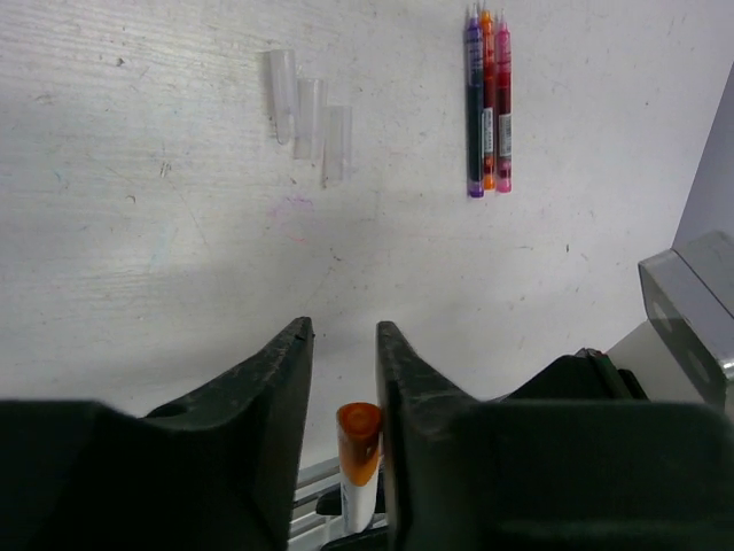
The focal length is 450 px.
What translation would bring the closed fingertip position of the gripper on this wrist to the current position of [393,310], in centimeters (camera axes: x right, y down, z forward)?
(3.1, 0.5, 17.2)

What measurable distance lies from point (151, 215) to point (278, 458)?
0.153 m

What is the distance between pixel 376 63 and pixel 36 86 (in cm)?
16.3

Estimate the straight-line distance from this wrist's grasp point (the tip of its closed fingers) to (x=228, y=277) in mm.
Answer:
111

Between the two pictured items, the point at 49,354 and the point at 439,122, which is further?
the point at 439,122

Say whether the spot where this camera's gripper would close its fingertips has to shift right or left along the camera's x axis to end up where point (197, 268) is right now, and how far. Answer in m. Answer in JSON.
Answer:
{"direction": "left", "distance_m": 0.076}

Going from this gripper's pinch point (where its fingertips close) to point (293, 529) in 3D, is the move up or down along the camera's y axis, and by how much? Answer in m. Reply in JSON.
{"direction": "down", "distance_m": 0.172}

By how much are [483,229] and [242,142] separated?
0.205m

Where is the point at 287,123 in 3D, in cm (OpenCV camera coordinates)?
(-3.7, -8.0, 23.1)

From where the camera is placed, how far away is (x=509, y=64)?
0.301 metres

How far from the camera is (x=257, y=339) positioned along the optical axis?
262 millimetres

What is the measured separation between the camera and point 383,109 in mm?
263

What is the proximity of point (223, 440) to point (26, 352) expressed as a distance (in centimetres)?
18.6

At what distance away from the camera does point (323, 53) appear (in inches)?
9.09

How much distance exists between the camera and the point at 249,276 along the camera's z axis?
0.246 meters

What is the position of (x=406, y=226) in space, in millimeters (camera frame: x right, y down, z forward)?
(32, -36, 303)

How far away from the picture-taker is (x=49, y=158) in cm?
17.7

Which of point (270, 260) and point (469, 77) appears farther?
point (469, 77)

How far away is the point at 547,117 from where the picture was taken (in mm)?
356

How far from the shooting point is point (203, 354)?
0.244 metres

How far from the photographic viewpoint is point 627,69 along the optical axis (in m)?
0.404

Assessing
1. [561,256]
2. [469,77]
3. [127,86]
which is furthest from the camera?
[561,256]

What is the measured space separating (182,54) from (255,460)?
0.604ft

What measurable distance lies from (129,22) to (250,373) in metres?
0.163

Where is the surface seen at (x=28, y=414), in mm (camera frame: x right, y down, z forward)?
(-25, 10, 34)

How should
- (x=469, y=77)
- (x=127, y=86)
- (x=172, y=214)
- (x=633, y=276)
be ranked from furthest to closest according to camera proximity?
(x=633, y=276) → (x=469, y=77) → (x=172, y=214) → (x=127, y=86)

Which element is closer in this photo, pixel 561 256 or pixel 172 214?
pixel 172 214
